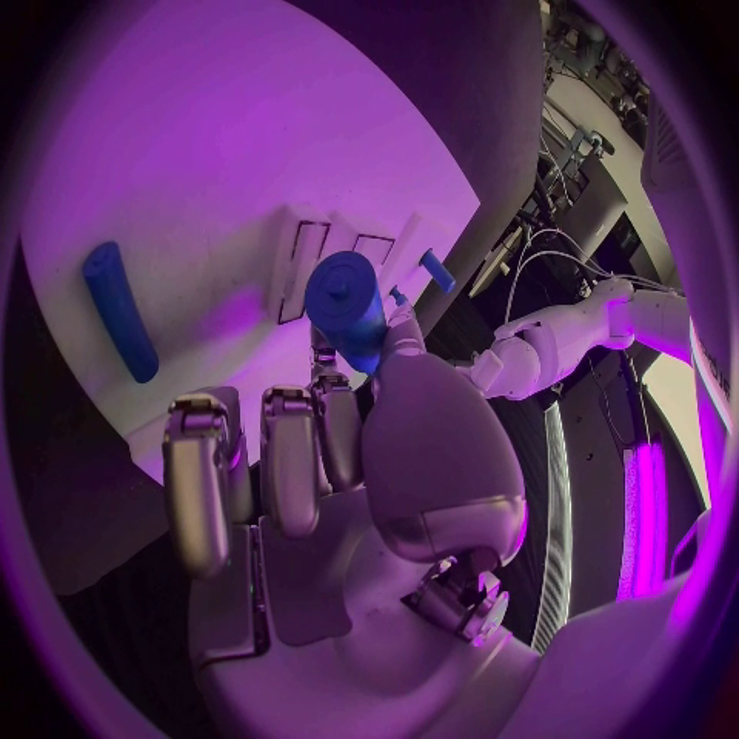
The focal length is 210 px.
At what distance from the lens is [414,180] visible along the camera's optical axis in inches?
4.89

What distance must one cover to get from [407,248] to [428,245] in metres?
0.046

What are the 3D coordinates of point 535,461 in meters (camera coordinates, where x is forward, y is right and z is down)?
(1.483, 1.616, 0.697)

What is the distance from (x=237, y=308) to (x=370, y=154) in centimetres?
9.7

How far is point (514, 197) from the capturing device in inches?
13.48

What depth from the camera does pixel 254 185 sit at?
0.209 ft

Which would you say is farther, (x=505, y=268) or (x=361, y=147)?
(x=505, y=268)

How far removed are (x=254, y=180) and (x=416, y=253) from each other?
18.0 centimetres

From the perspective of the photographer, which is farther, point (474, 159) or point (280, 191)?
point (474, 159)

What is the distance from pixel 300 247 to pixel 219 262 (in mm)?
38

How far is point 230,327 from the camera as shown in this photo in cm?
10.1

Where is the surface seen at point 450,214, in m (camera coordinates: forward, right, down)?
(0.196, 0.097, -0.139)

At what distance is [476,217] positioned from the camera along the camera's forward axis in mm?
266

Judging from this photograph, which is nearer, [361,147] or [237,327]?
[361,147]

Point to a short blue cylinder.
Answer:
(347, 307)

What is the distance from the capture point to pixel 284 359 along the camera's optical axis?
0.536 feet

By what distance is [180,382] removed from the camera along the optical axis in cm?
9.3

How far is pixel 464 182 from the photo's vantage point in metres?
0.168
